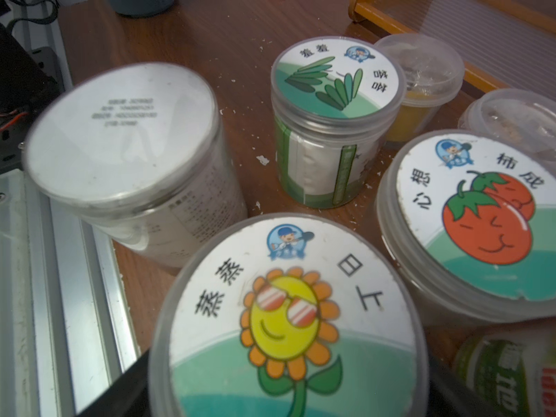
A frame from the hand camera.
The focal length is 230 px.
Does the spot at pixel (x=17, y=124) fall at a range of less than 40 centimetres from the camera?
yes
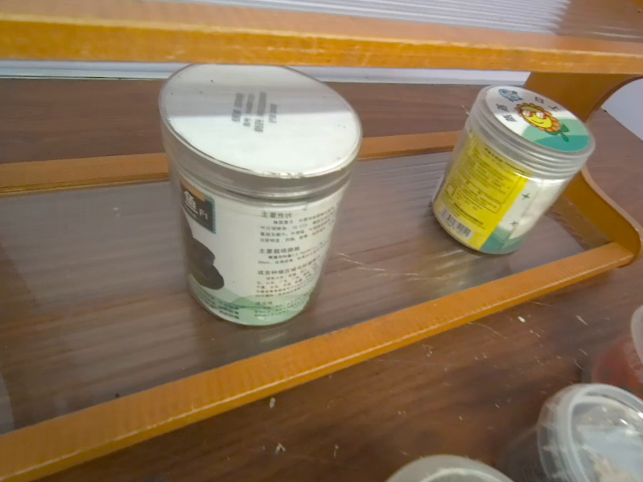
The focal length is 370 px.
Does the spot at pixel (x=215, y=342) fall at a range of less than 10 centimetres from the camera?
no
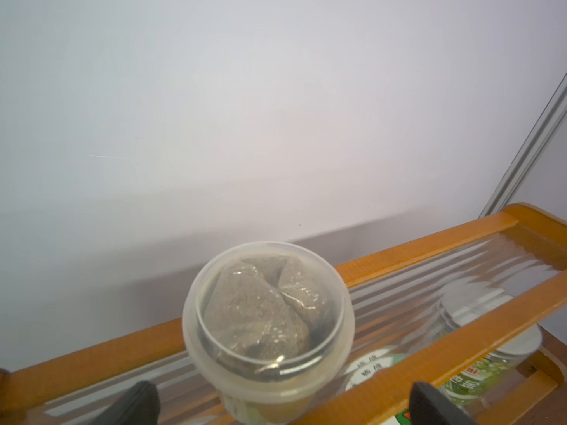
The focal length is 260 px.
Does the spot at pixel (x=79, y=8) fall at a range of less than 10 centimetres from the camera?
no
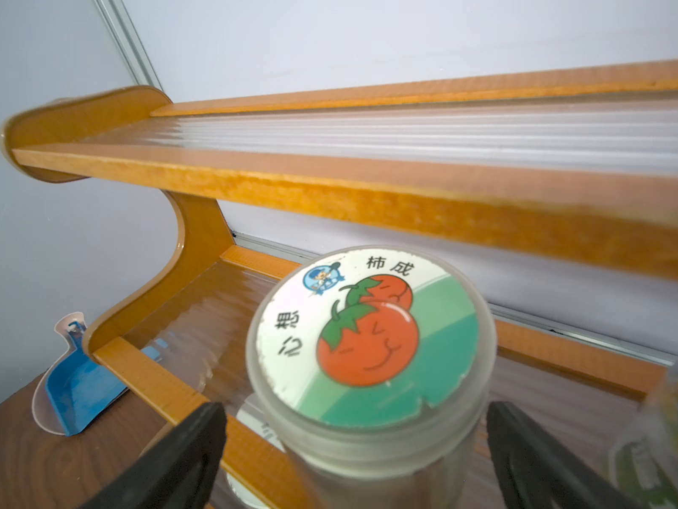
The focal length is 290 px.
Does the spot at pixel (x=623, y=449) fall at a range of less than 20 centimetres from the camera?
yes
